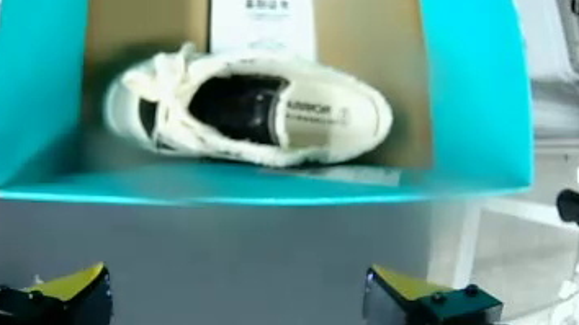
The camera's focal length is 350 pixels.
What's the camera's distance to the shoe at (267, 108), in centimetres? Around 26.3 centimetres.
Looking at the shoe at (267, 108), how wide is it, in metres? Around 0.084 metres.
